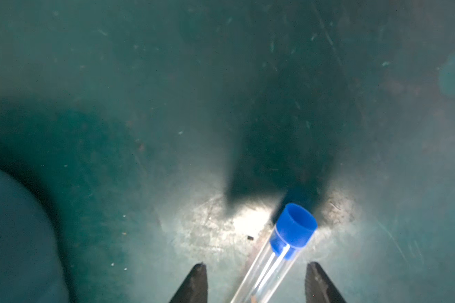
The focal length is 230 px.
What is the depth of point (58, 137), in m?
0.113
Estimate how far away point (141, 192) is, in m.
0.117
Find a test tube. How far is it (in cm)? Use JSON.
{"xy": [294, 229], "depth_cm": 9.8}
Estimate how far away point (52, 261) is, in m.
0.115
